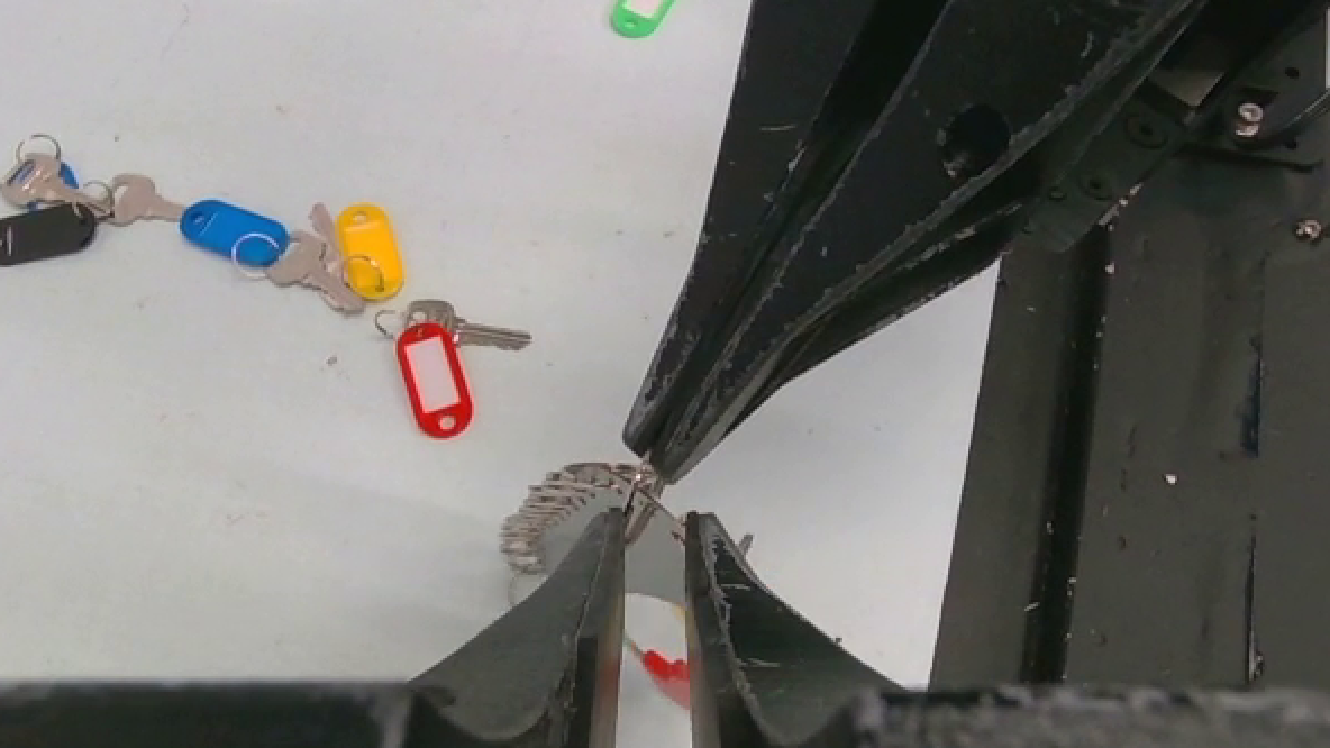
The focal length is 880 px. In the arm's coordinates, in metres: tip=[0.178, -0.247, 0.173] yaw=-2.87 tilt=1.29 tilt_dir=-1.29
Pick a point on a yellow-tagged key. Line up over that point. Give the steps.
Yellow-tagged key: pixel (367, 232)
Going straight down, the gripper lands at: (670, 672)
Gap right in the picture ~ -0.123 m
Gap up in the picture ~ 0.174 m
Picture right, in the arm's axes = (cos(yaw), sin(yaw)) = (cos(-2.87), sin(-2.87)) = (-0.963, -0.268)
Picture up, in the arm's axes = (-sin(yaw), cos(yaw)) = (0.268, -0.963)
Move = gap right * picture right + gap up * picture up = -0.123 * (-0.963, -0.268) + 0.174 * (0.268, -0.963) = (0.165, -0.135) m
Goal = tip + move = (0.178, -0.247) + (0.165, -0.135) = (0.343, -0.382) m
Distance to move = sqrt(0.165**2 + (-0.135)**2) = 0.213 m
Lined up already (within 0.02 m)? 0.213 >= 0.02, so no
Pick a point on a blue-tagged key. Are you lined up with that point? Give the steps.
Blue-tagged key: pixel (228, 230)
Going straight down, the gripper lands at: (670, 672)
Gap right in the picture ~ -0.181 m
Gap up in the picture ~ 0.177 m
Picture right, in the arm's axes = (cos(yaw), sin(yaw)) = (cos(-2.87), sin(-2.87)) = (-0.963, -0.268)
Picture up, in the arm's axes = (-sin(yaw), cos(yaw)) = (0.268, -0.963)
Move = gap right * picture right + gap up * picture up = -0.181 * (-0.963, -0.268) + 0.177 * (0.268, -0.963) = (0.222, -0.122) m
Goal = tip + move = (0.178, -0.247) + (0.222, -0.122) = (0.400, -0.369) m
Distance to move = sqrt(0.222**2 + (-0.122)**2) = 0.253 m
Lined up (within 0.02 m)? 0.253 >= 0.02, so no
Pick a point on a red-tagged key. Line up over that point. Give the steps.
Red-tagged key: pixel (441, 400)
Going straight down, the gripper lands at: (670, 672)
Gap right in the picture ~ -0.086 m
Gap up in the picture ~ 0.100 m
Picture right, in the arm's axes = (cos(yaw), sin(yaw)) = (cos(-2.87), sin(-2.87)) = (-0.963, -0.268)
Picture up, in the arm's axes = (-sin(yaw), cos(yaw)) = (0.268, -0.963)
Move = gap right * picture right + gap up * picture up = -0.086 * (-0.963, -0.268) + 0.100 * (0.268, -0.963) = (0.110, -0.073) m
Goal = tip + move = (0.178, -0.247) + (0.110, -0.073) = (0.288, -0.320) m
Distance to move = sqrt(0.110**2 + (-0.073)**2) = 0.132 m
Lined up already (within 0.02 m)? 0.132 >= 0.02, so no
